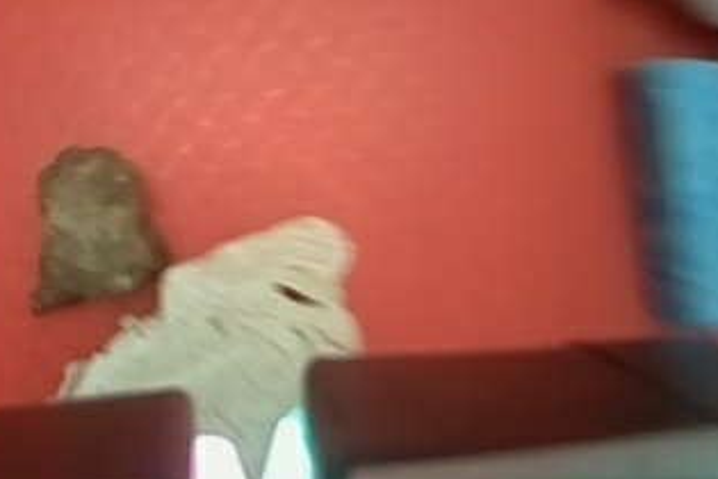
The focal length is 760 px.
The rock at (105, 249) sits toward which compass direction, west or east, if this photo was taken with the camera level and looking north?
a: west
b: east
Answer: a
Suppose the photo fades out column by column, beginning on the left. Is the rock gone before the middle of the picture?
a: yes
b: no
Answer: a
